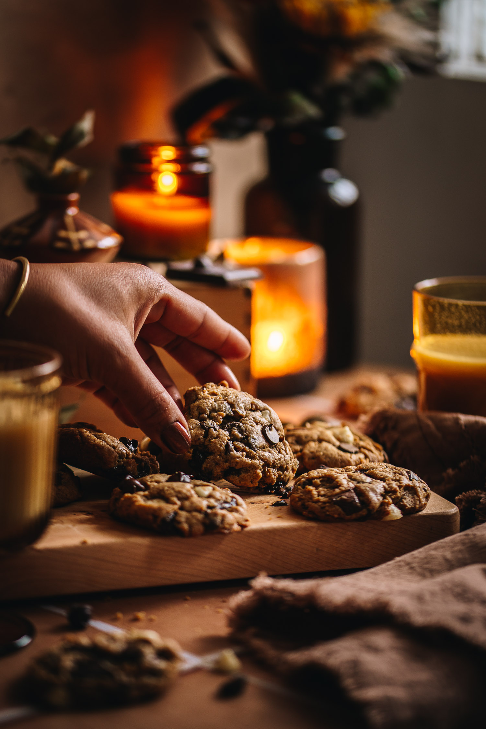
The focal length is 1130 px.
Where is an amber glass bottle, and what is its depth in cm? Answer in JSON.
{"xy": [315, 219], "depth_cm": 83.0}
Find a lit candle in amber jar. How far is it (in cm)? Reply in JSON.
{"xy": [285, 312], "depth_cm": 76.2}
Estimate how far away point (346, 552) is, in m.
0.44
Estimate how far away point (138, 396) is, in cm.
44.1
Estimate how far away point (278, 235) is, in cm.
84.0
